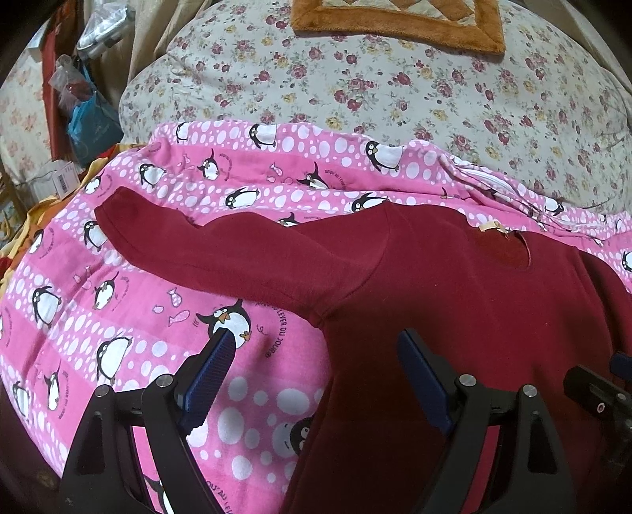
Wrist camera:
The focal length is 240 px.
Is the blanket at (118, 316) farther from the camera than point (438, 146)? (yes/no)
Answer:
no
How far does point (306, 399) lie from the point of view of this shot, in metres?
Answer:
0.125 metres from the camera.
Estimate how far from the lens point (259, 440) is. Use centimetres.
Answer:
Its depth is about 10.7 centimetres.
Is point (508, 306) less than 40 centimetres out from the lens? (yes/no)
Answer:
yes
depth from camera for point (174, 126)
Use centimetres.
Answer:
The camera is 37.5 centimetres from point (174, 126).
